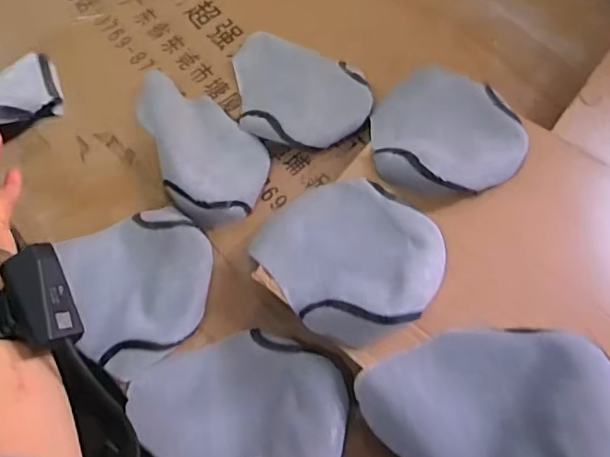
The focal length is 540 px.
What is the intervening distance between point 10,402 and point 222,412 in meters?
0.42

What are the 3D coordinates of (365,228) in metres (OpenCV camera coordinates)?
(0.081, -0.003, 0.718)

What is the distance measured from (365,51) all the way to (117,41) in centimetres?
45.6

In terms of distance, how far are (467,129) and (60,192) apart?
2.105 ft

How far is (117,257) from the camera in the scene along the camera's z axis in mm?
816

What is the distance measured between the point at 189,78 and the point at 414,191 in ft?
1.50

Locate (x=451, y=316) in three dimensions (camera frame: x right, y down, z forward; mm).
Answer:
(190, 110, 719)

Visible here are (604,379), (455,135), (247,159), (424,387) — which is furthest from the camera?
(247,159)

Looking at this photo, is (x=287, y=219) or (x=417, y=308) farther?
(x=287, y=219)

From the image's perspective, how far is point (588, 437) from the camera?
1.837ft

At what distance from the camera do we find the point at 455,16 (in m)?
0.99

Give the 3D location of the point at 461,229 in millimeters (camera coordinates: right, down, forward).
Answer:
(218, -2, 753)

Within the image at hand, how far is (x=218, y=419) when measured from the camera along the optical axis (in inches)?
29.40

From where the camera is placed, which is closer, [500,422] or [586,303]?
[500,422]

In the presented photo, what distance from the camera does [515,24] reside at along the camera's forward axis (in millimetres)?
977

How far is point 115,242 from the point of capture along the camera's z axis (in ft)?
2.70

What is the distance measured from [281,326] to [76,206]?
386 millimetres

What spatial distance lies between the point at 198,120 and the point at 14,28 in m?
0.41

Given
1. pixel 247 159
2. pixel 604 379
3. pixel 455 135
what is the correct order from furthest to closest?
pixel 247 159 → pixel 455 135 → pixel 604 379

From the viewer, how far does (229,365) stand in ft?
2.50

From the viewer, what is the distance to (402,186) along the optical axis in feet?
2.46

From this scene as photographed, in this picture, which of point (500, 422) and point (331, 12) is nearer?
point (500, 422)

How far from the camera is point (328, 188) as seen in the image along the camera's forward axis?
77.6 cm
